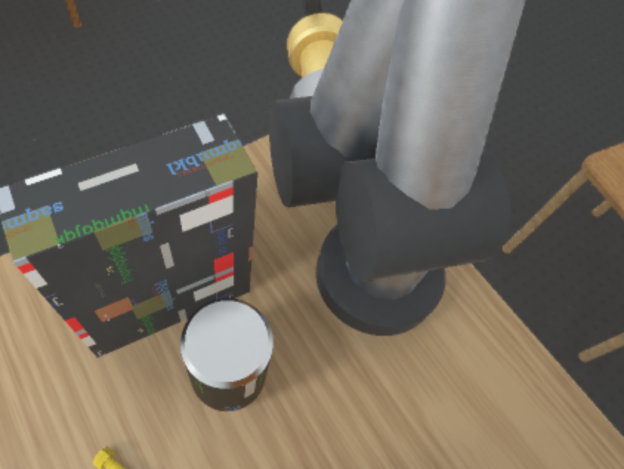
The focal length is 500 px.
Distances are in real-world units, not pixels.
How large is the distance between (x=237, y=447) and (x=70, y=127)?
159.3cm

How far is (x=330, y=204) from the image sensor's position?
1.979ft

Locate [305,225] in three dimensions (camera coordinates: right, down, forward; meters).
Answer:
(-0.009, -0.010, 0.585)

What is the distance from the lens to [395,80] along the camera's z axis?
0.354 meters

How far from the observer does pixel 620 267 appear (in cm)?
174.1

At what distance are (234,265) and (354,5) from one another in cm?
23.6

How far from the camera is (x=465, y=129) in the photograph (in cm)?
35.4

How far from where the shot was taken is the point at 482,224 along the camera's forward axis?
1.332ft

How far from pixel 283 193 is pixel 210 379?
0.192 meters

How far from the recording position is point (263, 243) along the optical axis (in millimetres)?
566

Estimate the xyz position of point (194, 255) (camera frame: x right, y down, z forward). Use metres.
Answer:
(-0.096, 0.017, 0.401)

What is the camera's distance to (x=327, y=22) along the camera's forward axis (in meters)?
0.543

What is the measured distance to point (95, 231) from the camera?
30.8 centimetres

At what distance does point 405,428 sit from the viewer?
49.2 cm

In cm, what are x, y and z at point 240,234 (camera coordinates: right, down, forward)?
(-6.0, 0.0, 41.1)
